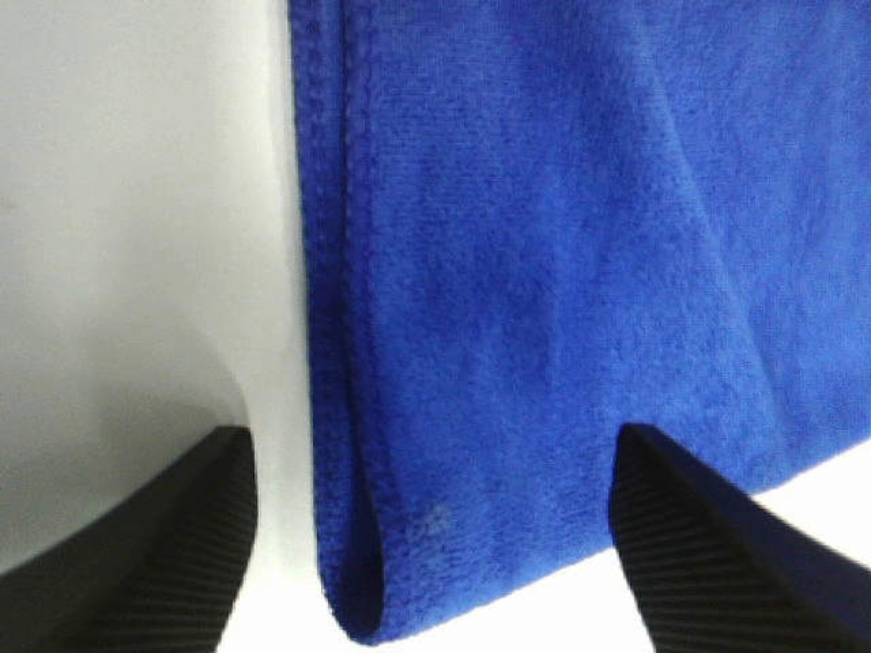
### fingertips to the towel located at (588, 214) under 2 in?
No.

